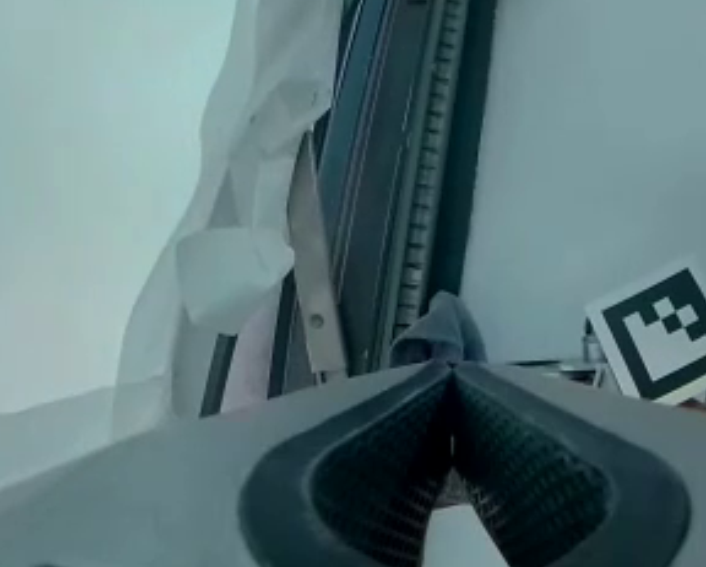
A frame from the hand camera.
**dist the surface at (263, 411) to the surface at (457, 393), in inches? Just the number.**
2.0

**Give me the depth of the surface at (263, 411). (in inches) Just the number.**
3.7

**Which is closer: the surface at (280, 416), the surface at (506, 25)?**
surface at (280, 416)

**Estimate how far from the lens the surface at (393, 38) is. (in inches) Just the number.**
11.2

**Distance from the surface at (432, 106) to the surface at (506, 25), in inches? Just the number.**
5.6

